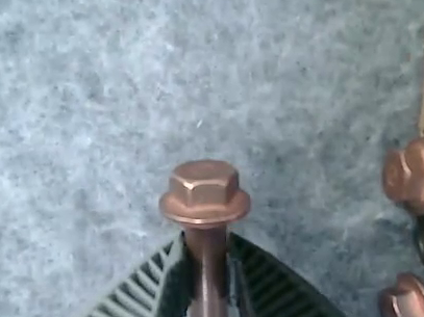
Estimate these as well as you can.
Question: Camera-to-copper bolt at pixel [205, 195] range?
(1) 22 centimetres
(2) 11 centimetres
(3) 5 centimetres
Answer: (2)

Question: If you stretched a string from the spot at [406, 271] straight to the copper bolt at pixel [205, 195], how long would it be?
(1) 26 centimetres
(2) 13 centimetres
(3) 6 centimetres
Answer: (3)

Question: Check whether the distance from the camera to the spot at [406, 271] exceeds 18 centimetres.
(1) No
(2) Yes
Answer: (1)

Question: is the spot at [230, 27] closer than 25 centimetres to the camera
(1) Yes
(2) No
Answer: (1)

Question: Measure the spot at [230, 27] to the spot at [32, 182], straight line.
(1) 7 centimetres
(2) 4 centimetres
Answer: (1)

